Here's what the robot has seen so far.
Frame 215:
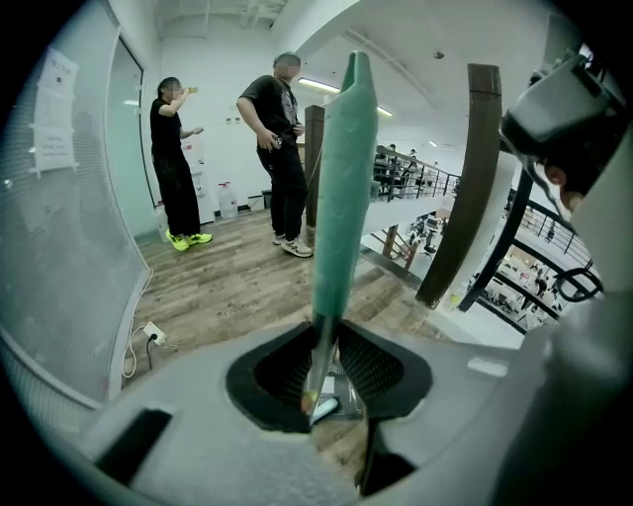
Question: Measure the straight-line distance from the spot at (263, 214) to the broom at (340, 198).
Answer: about 2.42 metres

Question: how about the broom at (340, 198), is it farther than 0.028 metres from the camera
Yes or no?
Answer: yes

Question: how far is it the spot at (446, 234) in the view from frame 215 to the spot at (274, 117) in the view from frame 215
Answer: about 1.29 metres

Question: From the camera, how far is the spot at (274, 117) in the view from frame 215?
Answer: about 0.81 metres

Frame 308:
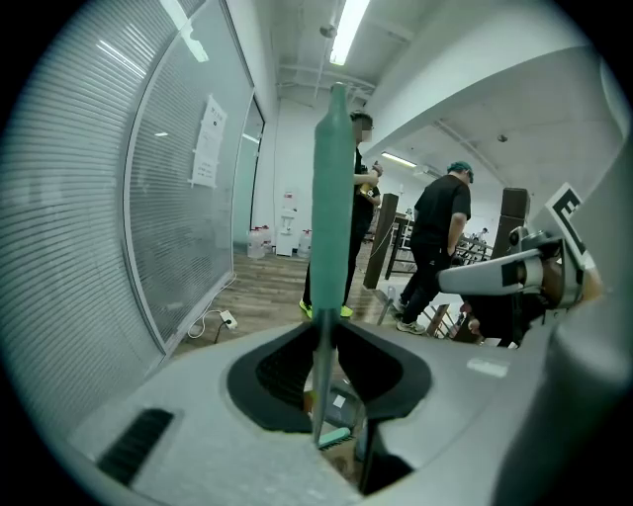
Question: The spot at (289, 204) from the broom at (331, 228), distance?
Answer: about 2.84 metres

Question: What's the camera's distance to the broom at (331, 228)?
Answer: about 0.07 metres

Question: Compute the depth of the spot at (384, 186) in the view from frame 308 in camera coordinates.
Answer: about 4.22 metres

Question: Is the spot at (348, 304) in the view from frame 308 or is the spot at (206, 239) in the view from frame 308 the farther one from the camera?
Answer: the spot at (348, 304) in the view from frame 308

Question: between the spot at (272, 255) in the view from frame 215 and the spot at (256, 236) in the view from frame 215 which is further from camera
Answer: the spot at (256, 236) in the view from frame 215

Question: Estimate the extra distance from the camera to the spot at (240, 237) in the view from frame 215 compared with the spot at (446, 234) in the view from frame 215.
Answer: about 0.97 metres

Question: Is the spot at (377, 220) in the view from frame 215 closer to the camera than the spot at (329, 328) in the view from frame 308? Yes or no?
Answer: no

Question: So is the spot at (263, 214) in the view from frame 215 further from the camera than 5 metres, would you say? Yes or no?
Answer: no

